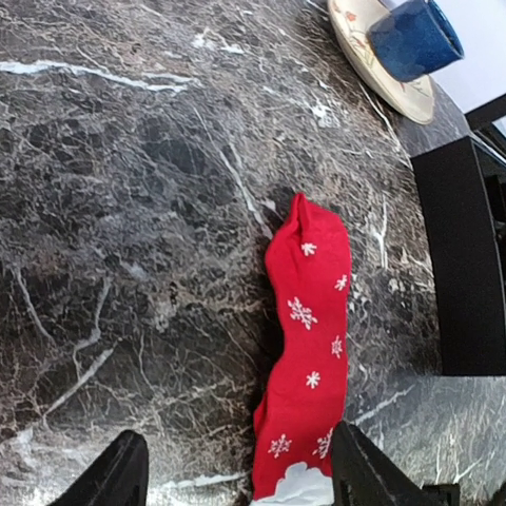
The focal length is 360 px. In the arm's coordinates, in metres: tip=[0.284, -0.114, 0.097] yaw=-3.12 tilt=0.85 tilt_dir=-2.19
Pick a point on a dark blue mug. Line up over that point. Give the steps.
Dark blue mug: pixel (414, 41)
Where the gripper would land: (134, 397)
Error right in the picture: about 0.246 m
Error up in the picture: about 0.315 m
Picture right, in the arm's axes = (cos(yaw), sin(yaw)) = (cos(-3.12), sin(-3.12)) = (-1.000, -0.022)
Picture up, in the arm's axes = (-sin(yaw), cos(yaw)) = (0.022, -1.000)
Move = error right * picture right + error up * picture up = 0.246 * (-1.000, -0.022) + 0.315 * (0.022, -1.000) = (-0.239, -0.320) m
Goal = tip + move = (0.284, -0.114) + (-0.239, -0.320) = (0.045, -0.434) m
Length of the move = sqrt((-0.239)^2 + (-0.320)^2) = 0.399 m
Lined up already (within 0.02 m)? 0.399 >= 0.02, so no
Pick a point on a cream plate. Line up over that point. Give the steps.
Cream plate: pixel (353, 16)
Where the gripper would land: (134, 397)
Error right in the picture: about 0.222 m
Error up in the picture: about 0.379 m
Picture right, in the arm's axes = (cos(yaw), sin(yaw)) = (cos(-3.12), sin(-3.12)) = (-1.000, -0.022)
Picture up, in the arm's axes = (-sin(yaw), cos(yaw)) = (0.022, -1.000)
Move = error right * picture right + error up * picture up = 0.222 * (-1.000, -0.022) + 0.379 * (0.022, -1.000) = (-0.214, -0.384) m
Goal = tip + move = (0.284, -0.114) + (-0.214, -0.384) = (0.070, -0.498) m
Length of the move = sqrt((-0.214)^2 + (-0.384)^2) = 0.440 m
Lined up already (within 0.02 m)? 0.440 >= 0.02, so no
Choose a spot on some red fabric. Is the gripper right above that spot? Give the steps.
Red fabric: pixel (309, 264)
Where the gripper would land: (134, 397)
Error right in the picture: about 0.103 m
Error up in the picture: about 0.073 m
Picture right, in the arm's axes = (cos(yaw), sin(yaw)) = (cos(-3.12), sin(-3.12)) = (-1.000, -0.022)
Picture up, in the arm's axes = (-sin(yaw), cos(yaw)) = (0.022, -1.000)
Move = error right * picture right + error up * picture up = 0.103 * (-1.000, -0.022) + 0.073 * (0.022, -1.000) = (-0.101, -0.075) m
Goal = tip + move = (0.284, -0.114) + (-0.101, -0.075) = (0.183, -0.189) m
Length of the move = sqrt((-0.101)^2 + (-0.075)^2) = 0.126 m
Lined up (within 0.02 m)? 0.126 >= 0.02, so no
